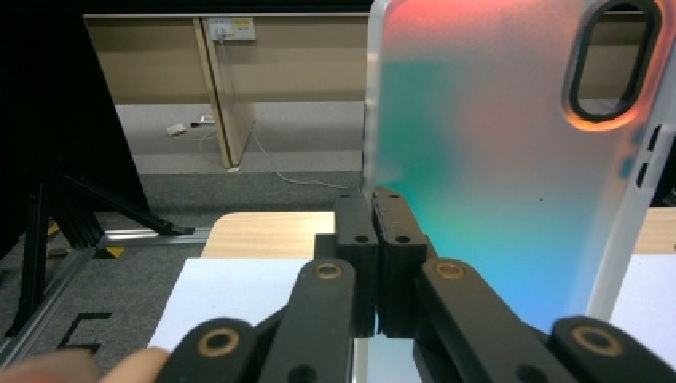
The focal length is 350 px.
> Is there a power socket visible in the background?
Yes, there is.
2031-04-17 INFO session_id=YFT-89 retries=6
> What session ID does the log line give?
YFT-89
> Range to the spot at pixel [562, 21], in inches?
about 3.9 inches
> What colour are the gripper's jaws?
Black.
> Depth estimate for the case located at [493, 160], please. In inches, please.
about 4.9 inches
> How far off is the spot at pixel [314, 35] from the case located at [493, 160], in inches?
about 55.5 inches
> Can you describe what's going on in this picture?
A dark two-jaw gripper reaches over a light wooden surface with white sheets on it, and a translucent phone case stands upright by its jaws. Behind it are a grey carpeted floor, a wooden panel with a socket and some loose cable. A fingertip or two shows at the bottom left.
